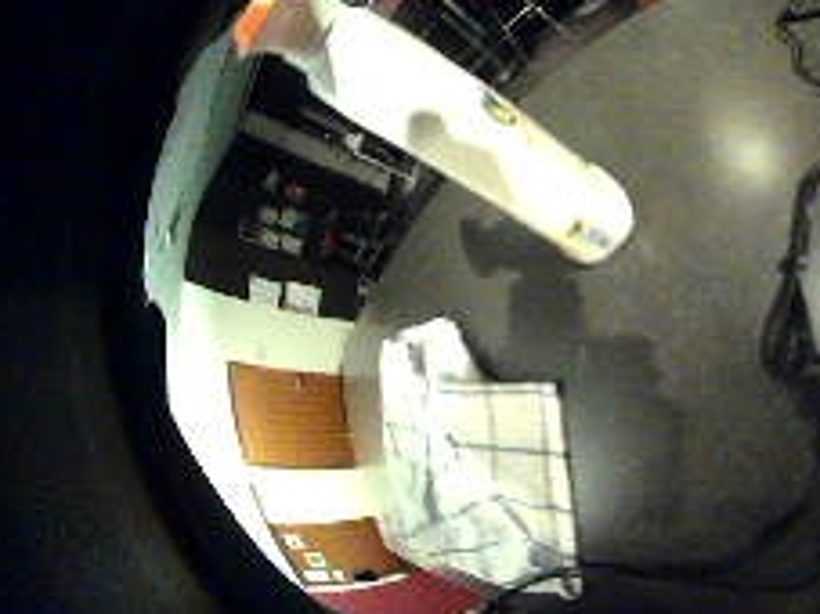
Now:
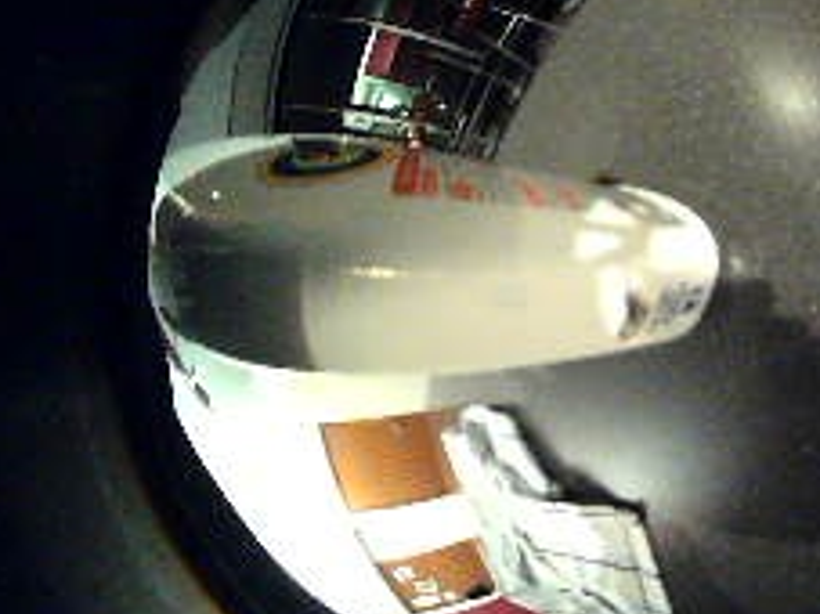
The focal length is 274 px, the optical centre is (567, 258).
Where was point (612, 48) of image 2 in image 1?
[608, 76]
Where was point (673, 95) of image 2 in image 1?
[636, 120]
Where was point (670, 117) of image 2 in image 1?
[630, 131]
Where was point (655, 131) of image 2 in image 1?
[618, 137]
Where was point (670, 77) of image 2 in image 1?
[638, 108]
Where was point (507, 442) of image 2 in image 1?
[446, 339]
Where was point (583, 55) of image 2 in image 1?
[587, 73]
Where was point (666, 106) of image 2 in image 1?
[630, 125]
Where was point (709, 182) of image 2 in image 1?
[641, 172]
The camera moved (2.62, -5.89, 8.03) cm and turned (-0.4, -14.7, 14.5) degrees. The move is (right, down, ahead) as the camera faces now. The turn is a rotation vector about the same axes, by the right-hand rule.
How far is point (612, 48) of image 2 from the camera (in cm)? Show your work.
Match in image 1: (608, 76)
Lens distortion: too large to triangulate
Depth ≈ 18.7 cm
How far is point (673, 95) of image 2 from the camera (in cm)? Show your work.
Match in image 1: (636, 120)
Lens distortion: too large to triangulate
Depth ≈ 14.5 cm
